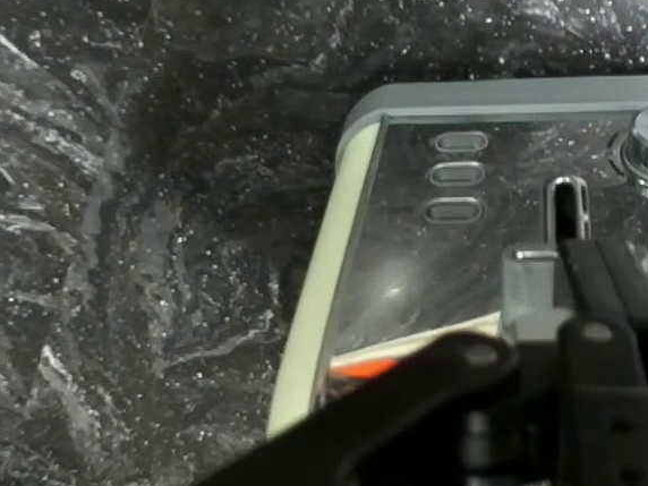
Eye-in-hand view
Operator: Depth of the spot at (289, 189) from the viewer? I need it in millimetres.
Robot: around 319 mm
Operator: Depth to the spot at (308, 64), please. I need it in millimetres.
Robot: around 285 mm
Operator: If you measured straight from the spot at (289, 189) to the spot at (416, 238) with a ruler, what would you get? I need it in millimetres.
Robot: around 101 mm
